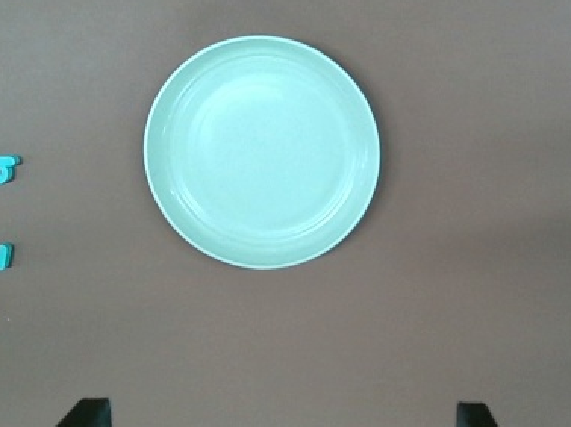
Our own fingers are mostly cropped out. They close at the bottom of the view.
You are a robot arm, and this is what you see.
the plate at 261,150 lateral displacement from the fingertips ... left by 4.4 cm
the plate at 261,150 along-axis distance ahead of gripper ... 36.0 cm
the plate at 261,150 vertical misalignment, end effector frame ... up by 6.4 cm
